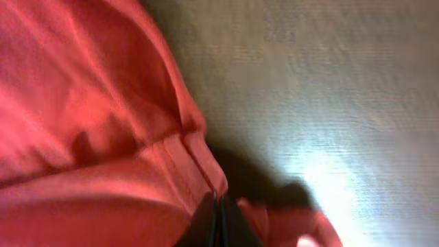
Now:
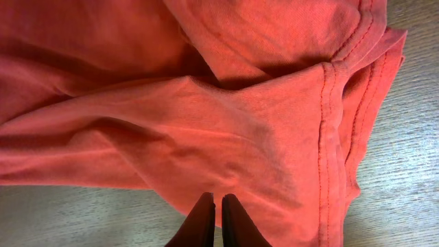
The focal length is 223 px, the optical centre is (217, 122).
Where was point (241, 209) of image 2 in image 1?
on the gripper
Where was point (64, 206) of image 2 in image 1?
out of view
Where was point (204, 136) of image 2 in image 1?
out of view
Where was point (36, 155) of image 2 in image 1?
out of view
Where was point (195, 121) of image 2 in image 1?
out of view
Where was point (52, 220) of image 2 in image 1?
out of view
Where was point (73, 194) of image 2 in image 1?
out of view
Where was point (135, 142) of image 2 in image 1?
out of view
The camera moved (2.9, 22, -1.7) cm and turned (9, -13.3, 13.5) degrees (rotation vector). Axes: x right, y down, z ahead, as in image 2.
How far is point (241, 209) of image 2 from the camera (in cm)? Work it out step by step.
Same point in image 1: it moves with the camera, so can't triangulate
Estimated depth ≈ 7.6 cm
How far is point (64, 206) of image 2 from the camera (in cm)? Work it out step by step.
Same point in image 1: out of view, so can't triangulate
Estimated depth ≈ 23.2 cm
